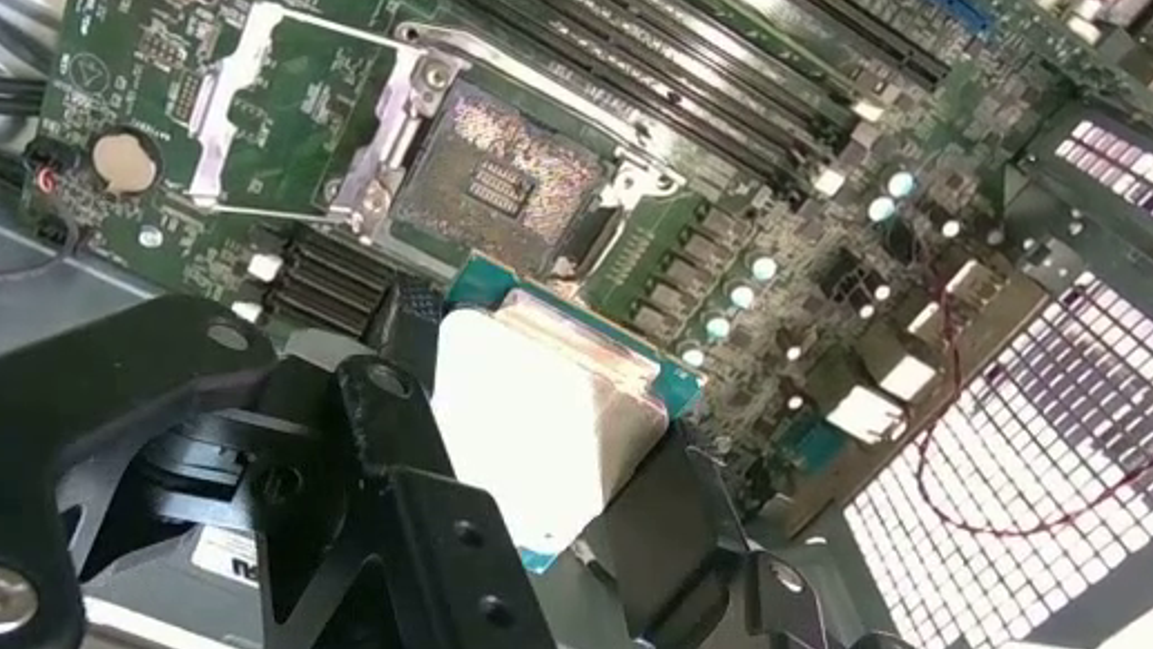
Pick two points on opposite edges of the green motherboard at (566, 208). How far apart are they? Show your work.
Real size ~ 33.2 cm
Edge pixels: (27, 208), (1004, 208)
Apparent size = 1004 - 27 = 977 px
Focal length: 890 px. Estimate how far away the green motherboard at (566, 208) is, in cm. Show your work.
Distance = focal length * real size / apparent size = 890 * 33.2 / 977 = 30.2 cm
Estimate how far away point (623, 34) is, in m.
0.265
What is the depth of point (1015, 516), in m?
0.256
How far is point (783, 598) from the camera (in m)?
0.113
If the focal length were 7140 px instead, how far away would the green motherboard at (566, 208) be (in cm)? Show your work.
Distance = focal length * real size / apparent size = 7140 * 33.2 / 977 = 242.6 cm
